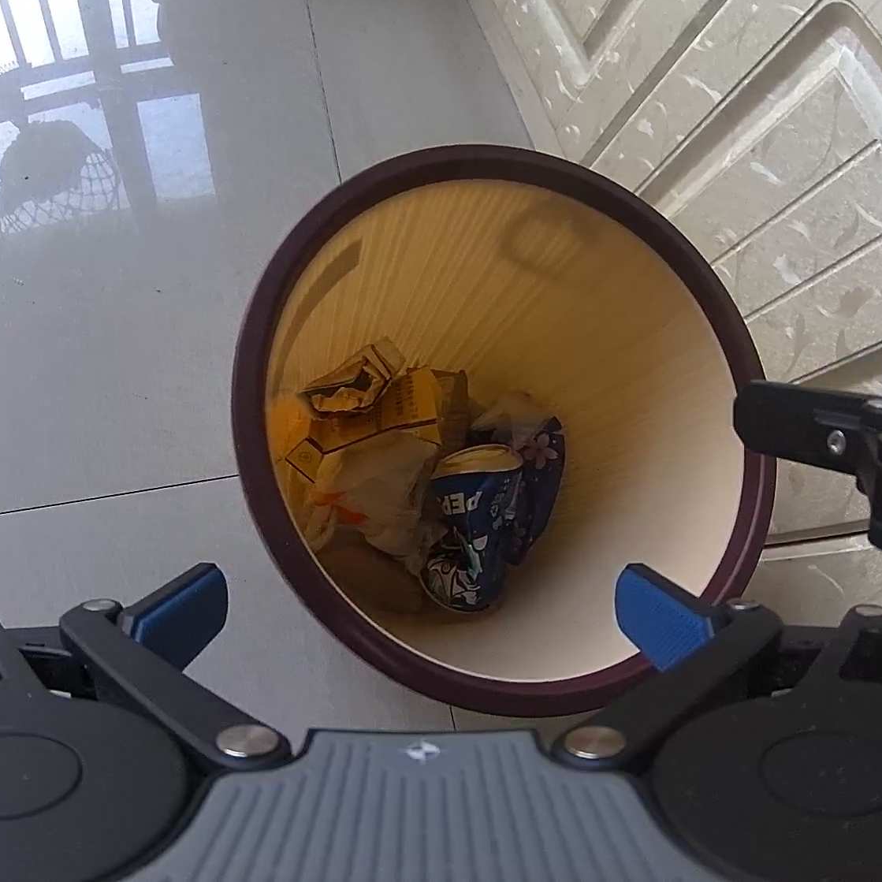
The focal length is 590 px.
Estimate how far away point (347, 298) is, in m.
0.30
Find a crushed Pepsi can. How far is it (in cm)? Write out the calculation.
Pixel: (477, 485)
Opposite edges: (465, 611), (481, 445)
Size in the image = √((481 - 465)² + (611 - 445)²) = 167 px
True size ≈ 10.6 cm
Distance = focal length · true size / size in the image = 590 · 10.6 / 167 = 37.4 cm
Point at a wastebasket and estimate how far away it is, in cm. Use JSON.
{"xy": [516, 268], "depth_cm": 32.9}
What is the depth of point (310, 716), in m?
0.41
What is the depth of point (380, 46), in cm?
58.3
